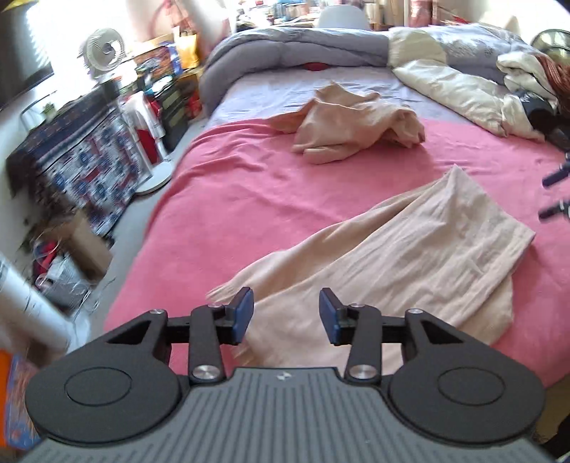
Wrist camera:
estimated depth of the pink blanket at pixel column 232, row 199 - 35.4 centimetres
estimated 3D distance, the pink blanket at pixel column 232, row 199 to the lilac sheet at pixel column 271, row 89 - 52.6 centimetres
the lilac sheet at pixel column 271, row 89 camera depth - 71.5 centimetres
